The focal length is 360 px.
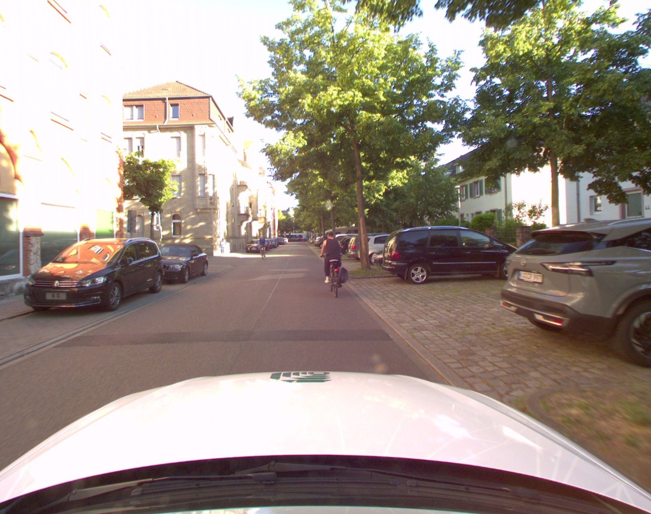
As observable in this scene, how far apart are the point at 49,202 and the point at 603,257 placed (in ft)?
45.0

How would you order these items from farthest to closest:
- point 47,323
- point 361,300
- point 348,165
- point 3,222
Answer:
point 3,222 > point 348,165 > point 361,300 > point 47,323

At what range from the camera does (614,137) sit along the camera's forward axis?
12.3 m

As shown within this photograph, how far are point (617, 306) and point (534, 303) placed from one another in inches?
31.7

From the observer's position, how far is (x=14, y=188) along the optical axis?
941cm

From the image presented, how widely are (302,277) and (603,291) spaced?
10.9 metres

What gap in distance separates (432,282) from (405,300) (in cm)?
342

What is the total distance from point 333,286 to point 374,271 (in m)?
4.61

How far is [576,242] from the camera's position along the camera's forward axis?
181 inches

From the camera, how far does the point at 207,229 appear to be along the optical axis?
3224 cm

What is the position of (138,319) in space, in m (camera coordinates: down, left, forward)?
(1.23, 3.72, 6.99)

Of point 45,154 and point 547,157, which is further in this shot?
point 547,157

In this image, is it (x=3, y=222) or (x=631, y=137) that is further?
(x=3, y=222)

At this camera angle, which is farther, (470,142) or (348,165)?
(348,165)

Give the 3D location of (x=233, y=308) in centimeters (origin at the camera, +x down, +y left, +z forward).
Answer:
(110, 203, 787)

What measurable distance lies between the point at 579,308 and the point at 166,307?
25.0 feet

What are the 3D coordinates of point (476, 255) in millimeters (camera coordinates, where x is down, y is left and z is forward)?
(-85, -4561, 11603)

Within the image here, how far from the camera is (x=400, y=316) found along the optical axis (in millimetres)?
7047

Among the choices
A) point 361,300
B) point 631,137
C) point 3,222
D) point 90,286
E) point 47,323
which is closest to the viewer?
point 47,323

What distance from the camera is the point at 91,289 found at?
24.2 ft

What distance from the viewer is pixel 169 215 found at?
105 feet

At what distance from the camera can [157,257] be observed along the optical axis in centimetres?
1063

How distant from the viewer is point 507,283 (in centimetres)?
568
